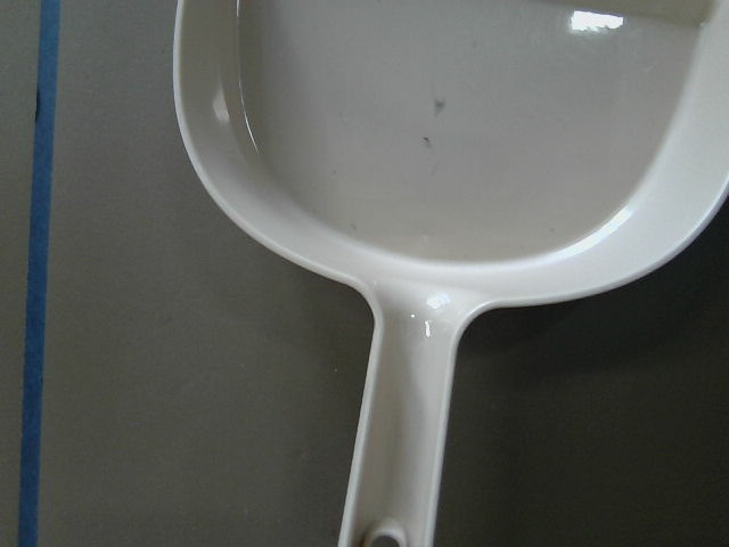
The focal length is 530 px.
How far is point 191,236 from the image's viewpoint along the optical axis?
25.3cm

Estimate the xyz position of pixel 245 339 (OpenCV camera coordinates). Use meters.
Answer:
(-0.057, 0.030, 0.252)

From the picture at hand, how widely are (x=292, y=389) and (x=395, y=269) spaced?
0.259 ft

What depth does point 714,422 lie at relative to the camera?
0.238m

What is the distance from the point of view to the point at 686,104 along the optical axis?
228mm

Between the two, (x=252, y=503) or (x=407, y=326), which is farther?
(x=252, y=503)

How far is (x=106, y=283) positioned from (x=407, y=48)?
17.9cm

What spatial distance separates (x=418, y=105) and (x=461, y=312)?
0.097m

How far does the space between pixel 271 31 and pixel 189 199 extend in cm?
8.6

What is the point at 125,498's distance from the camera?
0.841 ft

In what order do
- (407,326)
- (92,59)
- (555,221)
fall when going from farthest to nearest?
(92,59)
(555,221)
(407,326)

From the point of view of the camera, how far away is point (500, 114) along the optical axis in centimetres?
23.3

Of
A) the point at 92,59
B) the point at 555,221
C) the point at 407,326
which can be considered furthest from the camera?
the point at 92,59

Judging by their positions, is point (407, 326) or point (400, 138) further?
point (400, 138)

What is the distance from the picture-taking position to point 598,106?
23.1 cm

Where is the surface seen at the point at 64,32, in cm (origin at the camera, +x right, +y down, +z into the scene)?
(-14.6, -11.9, 25.6)

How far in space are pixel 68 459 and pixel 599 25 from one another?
319 millimetres

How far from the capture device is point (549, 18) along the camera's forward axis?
0.232 m

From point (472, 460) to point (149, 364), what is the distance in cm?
15.9

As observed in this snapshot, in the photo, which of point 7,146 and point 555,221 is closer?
point 555,221

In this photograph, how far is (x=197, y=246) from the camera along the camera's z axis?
0.253m

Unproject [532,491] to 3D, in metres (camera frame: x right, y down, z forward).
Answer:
(0.077, 0.099, 0.244)

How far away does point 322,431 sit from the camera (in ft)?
0.819
